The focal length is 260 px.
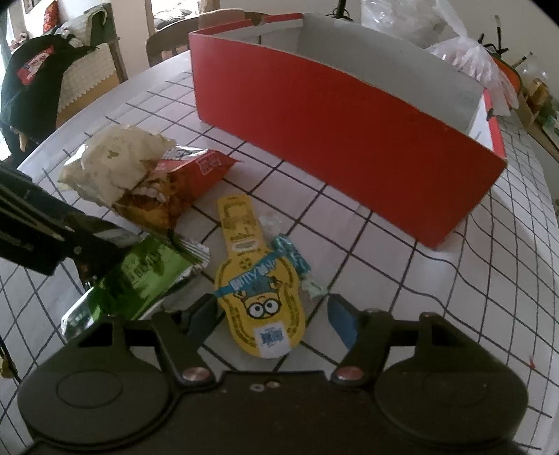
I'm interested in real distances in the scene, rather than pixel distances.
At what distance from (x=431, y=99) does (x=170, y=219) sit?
0.336 meters

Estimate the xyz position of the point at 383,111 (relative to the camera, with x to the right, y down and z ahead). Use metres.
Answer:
(0.066, -0.076, 0.134)

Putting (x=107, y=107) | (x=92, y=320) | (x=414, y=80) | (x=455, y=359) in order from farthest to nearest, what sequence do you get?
1. (x=107, y=107)
2. (x=414, y=80)
3. (x=92, y=320)
4. (x=455, y=359)

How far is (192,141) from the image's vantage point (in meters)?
0.247

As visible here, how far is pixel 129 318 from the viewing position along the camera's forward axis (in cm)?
13.3

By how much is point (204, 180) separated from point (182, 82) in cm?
25.6

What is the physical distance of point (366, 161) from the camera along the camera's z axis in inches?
6.90

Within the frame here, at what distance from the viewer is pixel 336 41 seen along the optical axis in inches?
11.02

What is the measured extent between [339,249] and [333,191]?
5.7 centimetres

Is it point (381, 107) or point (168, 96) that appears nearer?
point (381, 107)

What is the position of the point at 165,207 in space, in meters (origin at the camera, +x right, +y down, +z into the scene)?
(-0.070, -0.020, 0.155)

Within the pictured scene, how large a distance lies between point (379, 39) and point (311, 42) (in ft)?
0.334

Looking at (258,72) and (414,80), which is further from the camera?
(414,80)

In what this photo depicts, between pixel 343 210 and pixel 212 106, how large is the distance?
16.6 centimetres

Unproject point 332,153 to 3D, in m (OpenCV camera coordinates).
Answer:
(0.045, -0.065, 0.191)

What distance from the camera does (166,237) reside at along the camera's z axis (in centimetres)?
15.4

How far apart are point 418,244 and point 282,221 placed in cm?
11.6

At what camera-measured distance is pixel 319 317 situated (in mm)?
162

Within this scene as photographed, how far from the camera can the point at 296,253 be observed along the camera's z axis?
0.176 metres

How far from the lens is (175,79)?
333 mm

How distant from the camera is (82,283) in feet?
0.468

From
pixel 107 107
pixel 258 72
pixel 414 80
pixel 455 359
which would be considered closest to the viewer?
pixel 455 359

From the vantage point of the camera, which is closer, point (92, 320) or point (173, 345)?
point (173, 345)
